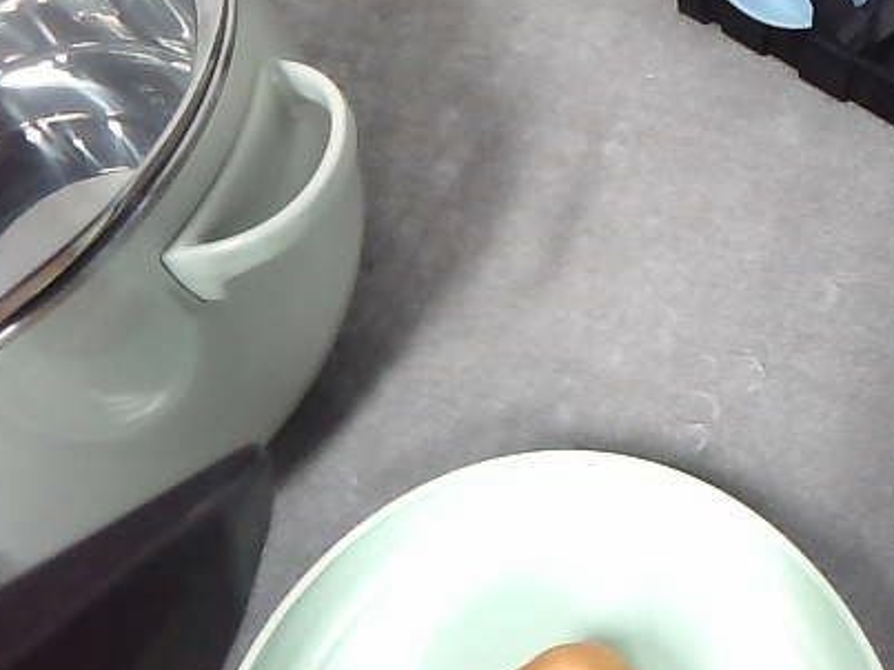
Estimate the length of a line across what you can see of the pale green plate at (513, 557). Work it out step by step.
Physical size ~ 17.0 cm
Opposite edges: (276, 611), (846, 611)
Size in pixels = 846 - 276 = 570 px
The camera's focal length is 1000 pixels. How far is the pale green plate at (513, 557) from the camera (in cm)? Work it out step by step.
Depth = focal length * physical size / size in pixels = 1000 * 17.0 / 570 = 29.8 cm
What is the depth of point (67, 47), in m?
0.391
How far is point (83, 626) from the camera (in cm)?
8.4
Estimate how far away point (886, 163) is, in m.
0.401
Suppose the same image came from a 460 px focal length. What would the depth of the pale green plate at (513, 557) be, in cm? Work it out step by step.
Depth = focal length * physical size / size in pixels = 460 * 17.0 / 570 = 13.7 cm
